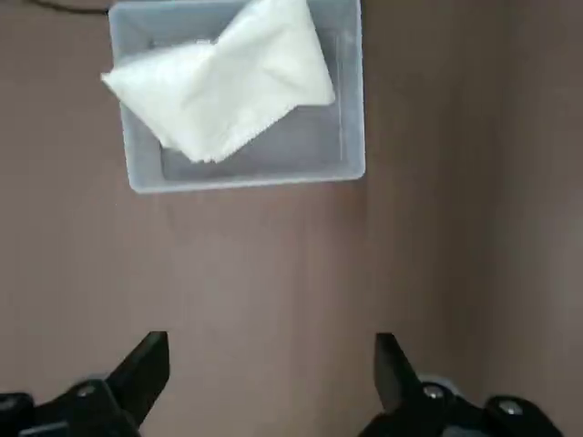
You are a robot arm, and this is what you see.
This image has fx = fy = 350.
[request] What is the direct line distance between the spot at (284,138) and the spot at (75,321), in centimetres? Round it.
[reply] About 48 centimetres.
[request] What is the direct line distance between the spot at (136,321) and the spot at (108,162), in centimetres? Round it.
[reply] About 28 centimetres.
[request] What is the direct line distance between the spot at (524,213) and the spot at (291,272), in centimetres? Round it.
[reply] About 40 centimetres.
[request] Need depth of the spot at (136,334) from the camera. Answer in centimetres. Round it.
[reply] The camera is 62 centimetres from the spot at (136,334).
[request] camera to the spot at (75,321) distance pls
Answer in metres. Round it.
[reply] Roughly 0.61 metres.
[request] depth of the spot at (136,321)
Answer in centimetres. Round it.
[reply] Estimated at 61 centimetres.
